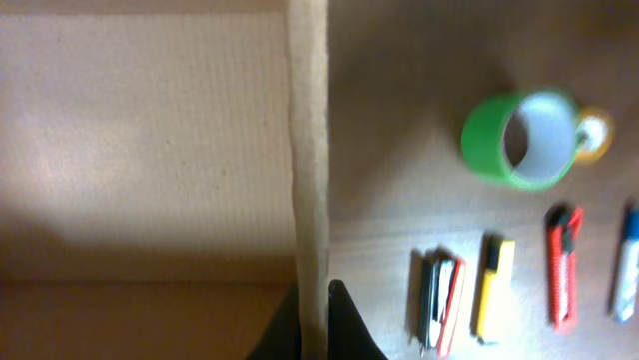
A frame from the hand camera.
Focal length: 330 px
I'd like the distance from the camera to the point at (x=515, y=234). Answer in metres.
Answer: 0.353 metres
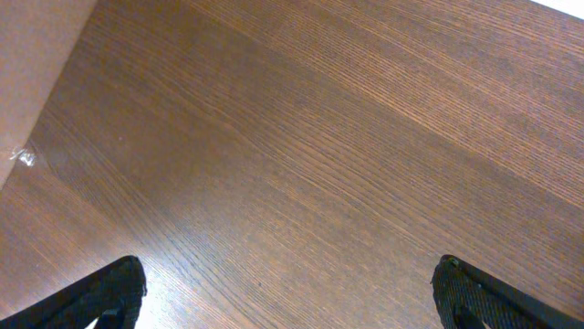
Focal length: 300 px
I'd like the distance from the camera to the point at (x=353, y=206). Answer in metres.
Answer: 0.303 metres
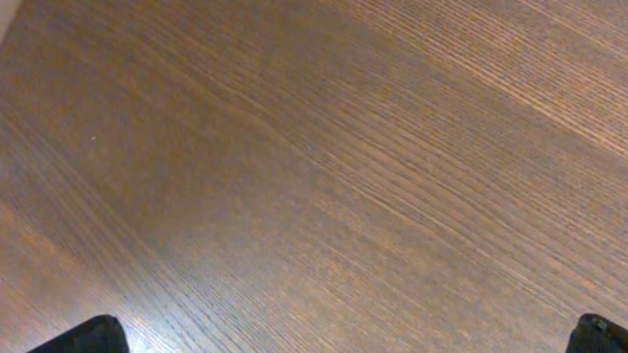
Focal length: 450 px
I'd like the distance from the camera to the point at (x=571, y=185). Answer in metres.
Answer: 0.275 metres
